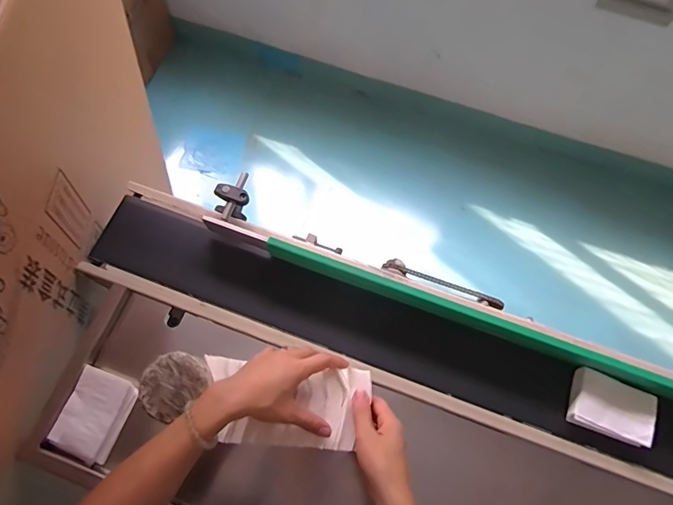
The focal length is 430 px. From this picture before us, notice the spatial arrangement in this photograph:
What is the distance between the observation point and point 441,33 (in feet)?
5.734

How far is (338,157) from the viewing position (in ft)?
7.087

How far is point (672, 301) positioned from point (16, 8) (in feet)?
6.737

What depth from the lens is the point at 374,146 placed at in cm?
207.6

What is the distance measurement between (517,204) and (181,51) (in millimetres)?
1607

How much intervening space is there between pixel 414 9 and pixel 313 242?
1.455 meters

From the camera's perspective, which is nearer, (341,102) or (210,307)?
(210,307)

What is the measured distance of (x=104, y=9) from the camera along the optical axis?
66.2cm

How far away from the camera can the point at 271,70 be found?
6.524 ft

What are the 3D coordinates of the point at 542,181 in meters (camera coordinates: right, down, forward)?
(0.870, -0.300, 1.823)

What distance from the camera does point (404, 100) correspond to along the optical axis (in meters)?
1.950

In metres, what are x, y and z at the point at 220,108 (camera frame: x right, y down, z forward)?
(-0.551, -0.685, 2.035)

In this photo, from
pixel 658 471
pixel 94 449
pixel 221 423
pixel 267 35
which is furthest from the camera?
pixel 267 35

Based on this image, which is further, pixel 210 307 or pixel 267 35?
pixel 267 35

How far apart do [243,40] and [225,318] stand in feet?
5.413

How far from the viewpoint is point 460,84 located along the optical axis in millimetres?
1830

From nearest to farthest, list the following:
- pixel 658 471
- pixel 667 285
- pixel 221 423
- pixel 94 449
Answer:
pixel 221 423
pixel 94 449
pixel 658 471
pixel 667 285

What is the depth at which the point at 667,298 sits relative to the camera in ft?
5.418

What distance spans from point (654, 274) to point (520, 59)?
101.8 cm

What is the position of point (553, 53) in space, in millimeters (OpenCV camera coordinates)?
(825, -759, 1653)

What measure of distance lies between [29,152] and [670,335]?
6.687 ft

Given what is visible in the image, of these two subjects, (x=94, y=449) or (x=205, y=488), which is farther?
(x=205, y=488)

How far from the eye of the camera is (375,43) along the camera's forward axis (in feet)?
6.098
